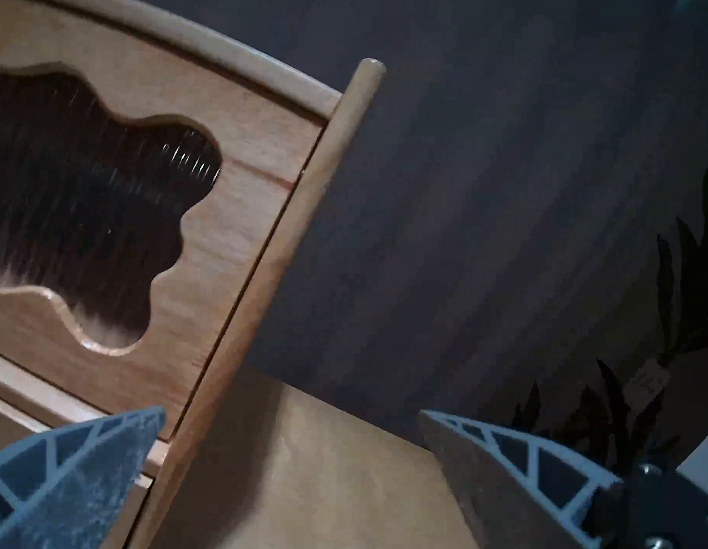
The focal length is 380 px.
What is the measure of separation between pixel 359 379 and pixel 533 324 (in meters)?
0.578

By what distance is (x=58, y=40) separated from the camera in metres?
0.158

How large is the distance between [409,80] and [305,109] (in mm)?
888

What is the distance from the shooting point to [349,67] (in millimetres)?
927

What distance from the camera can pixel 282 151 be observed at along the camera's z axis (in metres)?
0.183

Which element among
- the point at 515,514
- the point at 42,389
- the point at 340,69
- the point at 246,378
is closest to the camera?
the point at 515,514

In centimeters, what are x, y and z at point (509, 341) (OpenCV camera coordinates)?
(50.3, 20.8, 122.9)

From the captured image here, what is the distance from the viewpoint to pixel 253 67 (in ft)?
0.565

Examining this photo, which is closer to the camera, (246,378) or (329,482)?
(329,482)

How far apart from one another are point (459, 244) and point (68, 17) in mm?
1048

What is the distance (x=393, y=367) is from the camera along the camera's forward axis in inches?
48.38

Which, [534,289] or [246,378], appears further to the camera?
[534,289]

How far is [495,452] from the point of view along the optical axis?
0.259 ft

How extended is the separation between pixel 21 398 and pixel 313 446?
0.383 meters

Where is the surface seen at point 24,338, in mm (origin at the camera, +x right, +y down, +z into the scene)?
(-177, 32, 166)

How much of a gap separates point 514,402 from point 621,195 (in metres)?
0.752

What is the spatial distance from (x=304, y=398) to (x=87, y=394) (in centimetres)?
41.2

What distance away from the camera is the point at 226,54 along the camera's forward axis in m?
0.170

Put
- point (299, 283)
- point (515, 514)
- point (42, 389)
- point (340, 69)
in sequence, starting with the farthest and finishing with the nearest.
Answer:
1. point (299, 283)
2. point (340, 69)
3. point (42, 389)
4. point (515, 514)

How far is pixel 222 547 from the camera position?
29.9cm

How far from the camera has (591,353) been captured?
127.6 cm

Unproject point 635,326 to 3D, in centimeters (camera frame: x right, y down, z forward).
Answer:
(96.5, 16.3, 124.9)

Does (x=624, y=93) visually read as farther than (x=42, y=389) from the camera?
Yes
